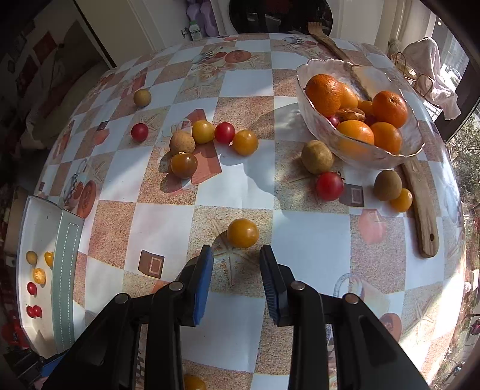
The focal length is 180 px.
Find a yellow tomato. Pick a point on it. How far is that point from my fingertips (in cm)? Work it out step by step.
Where the fingertips would meet: pixel (237, 255), depth ≈ 12.9 cm
Yellow tomato: pixel (242, 232), depth ≈ 12.0 cm
Forward = object depth - fingertip depth = 12.0 - 12.9 = -0.9 cm
Right of the fingertips ≈ 0.3 cm
Down from the fingertips ≈ -1.8 cm
Straight-line distance = √(forward² + right² + down²) = √((-0.9)² + 0.3² + (-1.8)²) = 2.0 cm
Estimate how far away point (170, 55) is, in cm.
27.1
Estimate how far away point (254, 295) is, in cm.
11.9
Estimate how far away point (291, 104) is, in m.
0.170
